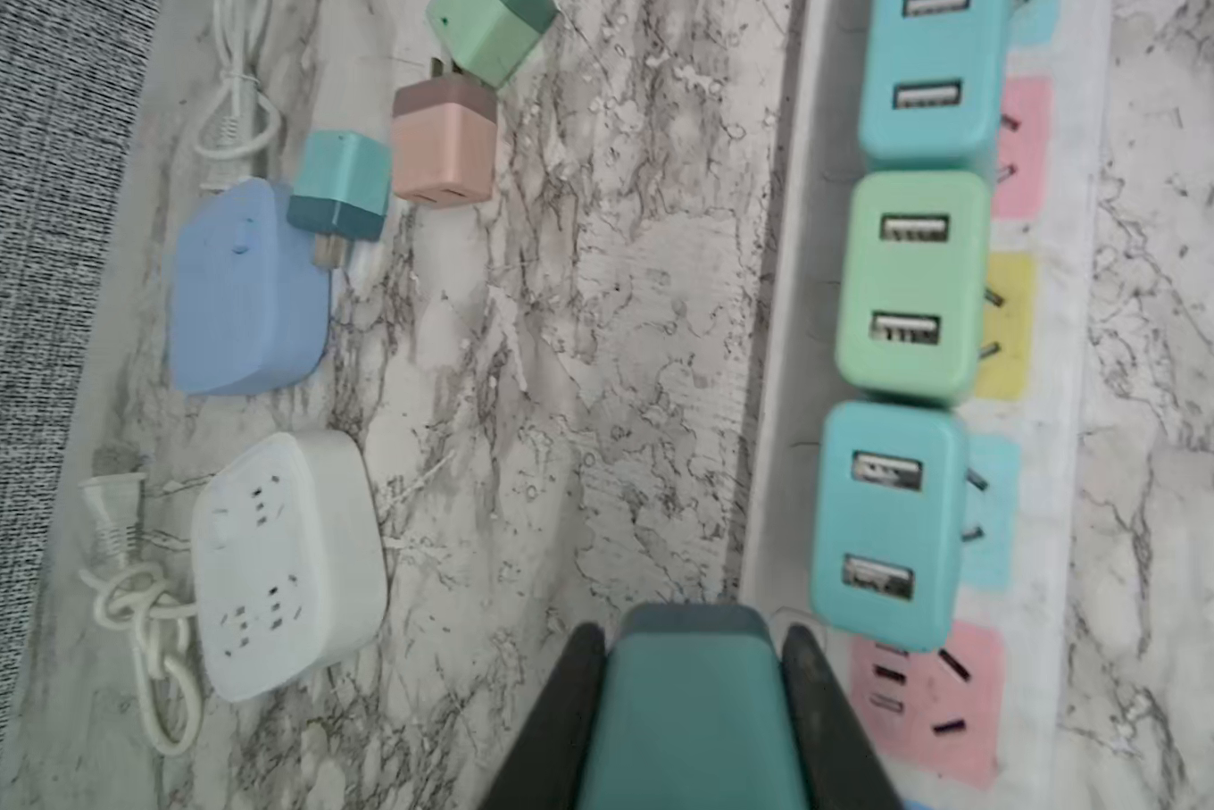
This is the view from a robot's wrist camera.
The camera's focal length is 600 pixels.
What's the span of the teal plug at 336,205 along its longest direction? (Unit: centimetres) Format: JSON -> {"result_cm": 7.1}
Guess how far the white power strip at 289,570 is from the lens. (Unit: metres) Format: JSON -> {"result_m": 0.257}
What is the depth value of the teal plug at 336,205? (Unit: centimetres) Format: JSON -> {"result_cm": 27.9}
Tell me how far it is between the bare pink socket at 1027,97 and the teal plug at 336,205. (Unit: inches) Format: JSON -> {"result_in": 11.0}
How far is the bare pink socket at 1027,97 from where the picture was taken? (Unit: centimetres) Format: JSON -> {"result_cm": 15.1}
